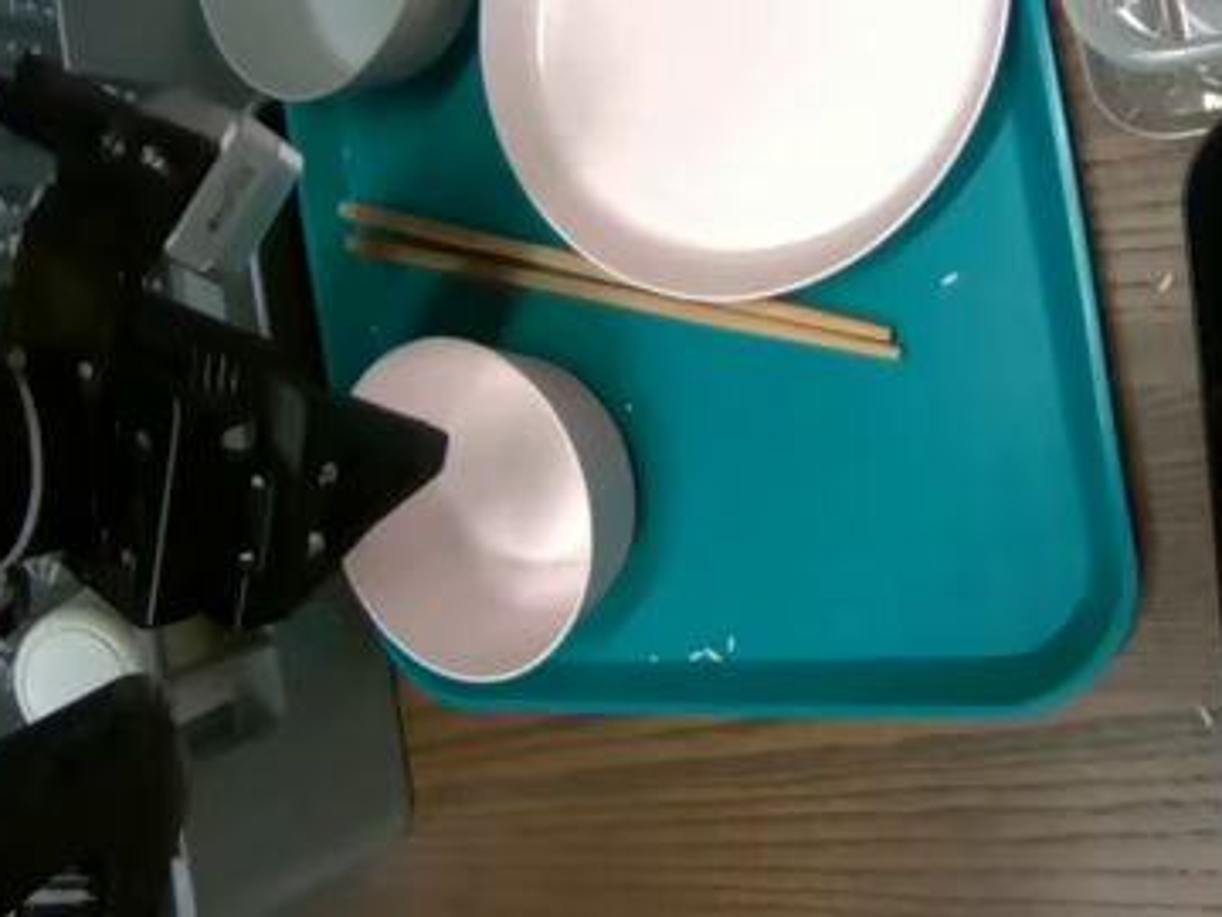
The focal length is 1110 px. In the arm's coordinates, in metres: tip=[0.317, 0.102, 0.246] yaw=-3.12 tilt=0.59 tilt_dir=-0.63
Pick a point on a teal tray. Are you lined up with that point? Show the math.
Teal tray: pixel (884, 504)
Where the gripper would land: (1111, 398)
Offset right in the image: about -0.069 m
Offset up in the image: about -0.041 m
Image right, in the arm's axes = (cos(yaw), sin(yaw)) = (cos(-3.12), sin(-3.12)) = (-1.000, -0.022)
Image up, in the arm's axes = (-sin(yaw), cos(yaw)) = (0.022, -1.000)
Move = offset right * image right + offset up * image up = -0.069 * (-1.000, -0.022) + (-0.041) * (0.022, -1.000) = (0.068, 0.043) m
Goal = tip + move = (0.317, 0.102) + (0.068, 0.043) = (0.385, 0.145) m
Distance to move = sqrt(0.068^2 + 0.043^2) = 0.080 m
Lined up (within 0.02 m)? 0.080 >= 0.02, so no
